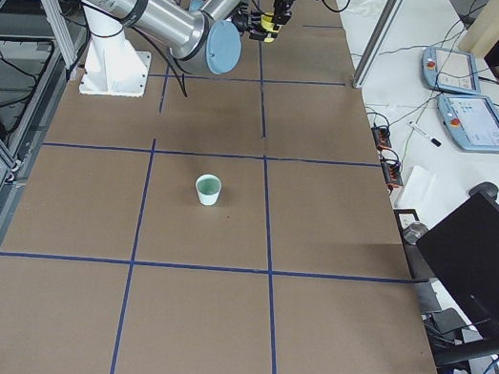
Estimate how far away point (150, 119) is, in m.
1.341
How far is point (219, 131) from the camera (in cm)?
131.0
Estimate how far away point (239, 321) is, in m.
0.934
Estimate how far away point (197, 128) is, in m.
1.317
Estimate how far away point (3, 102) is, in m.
2.388
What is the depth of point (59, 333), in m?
0.915
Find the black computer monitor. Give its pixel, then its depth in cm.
(465, 253), 83.2 cm
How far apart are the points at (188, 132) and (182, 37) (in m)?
0.567
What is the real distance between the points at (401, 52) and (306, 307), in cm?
141.2
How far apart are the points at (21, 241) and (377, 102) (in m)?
1.487
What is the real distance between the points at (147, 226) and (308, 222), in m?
0.501
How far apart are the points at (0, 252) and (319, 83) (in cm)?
130.3
